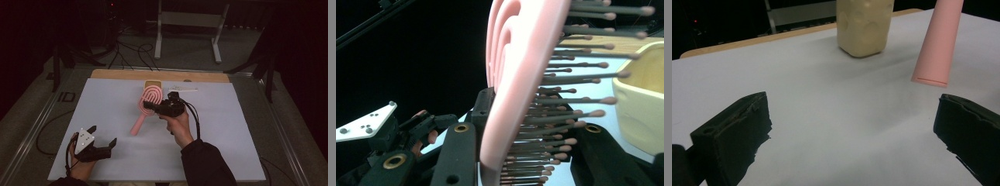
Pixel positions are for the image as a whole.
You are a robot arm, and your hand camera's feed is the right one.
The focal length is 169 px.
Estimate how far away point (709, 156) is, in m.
0.055
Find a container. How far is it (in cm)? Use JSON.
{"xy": [864, 24], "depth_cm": 28.1}
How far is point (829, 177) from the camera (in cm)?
15.8
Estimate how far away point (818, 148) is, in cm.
18.1
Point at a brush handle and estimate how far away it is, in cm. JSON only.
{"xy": [939, 42], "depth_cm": 14.6}
